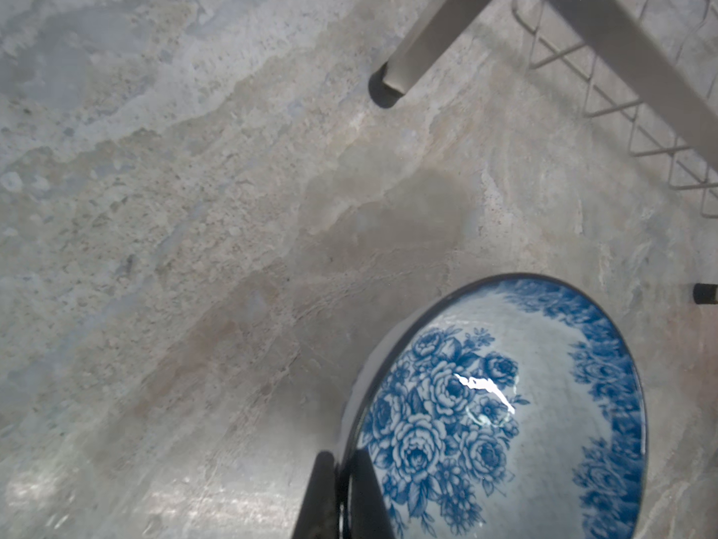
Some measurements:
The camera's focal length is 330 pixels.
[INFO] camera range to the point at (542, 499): 14 centimetres
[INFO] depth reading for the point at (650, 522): 25 centimetres
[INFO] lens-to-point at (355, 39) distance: 16 centimetres
